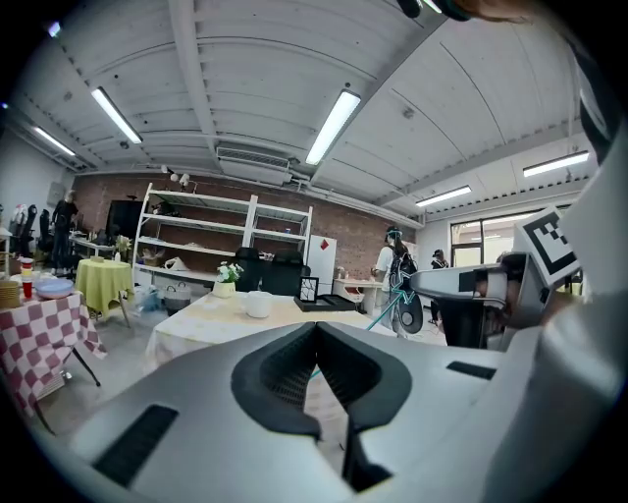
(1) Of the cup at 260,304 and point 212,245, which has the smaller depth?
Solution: The cup at 260,304.
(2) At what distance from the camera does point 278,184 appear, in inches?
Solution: About 111.9 inches.
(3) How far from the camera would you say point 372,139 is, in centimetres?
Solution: About 177.1 centimetres.
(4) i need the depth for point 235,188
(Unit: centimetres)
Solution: About 267.7 centimetres.
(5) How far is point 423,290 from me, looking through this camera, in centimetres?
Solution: About 14.0 centimetres.
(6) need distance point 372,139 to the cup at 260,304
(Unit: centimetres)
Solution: About 244.6 centimetres.
